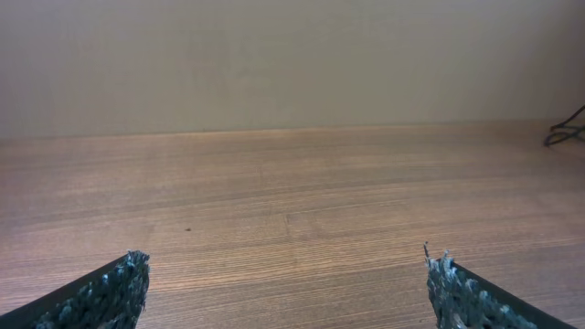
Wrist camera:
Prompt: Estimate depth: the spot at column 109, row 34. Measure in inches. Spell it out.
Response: Twenty inches

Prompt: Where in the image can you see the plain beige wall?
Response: column 292, row 55

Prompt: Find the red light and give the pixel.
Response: Not in view

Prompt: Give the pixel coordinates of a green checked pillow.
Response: Not found

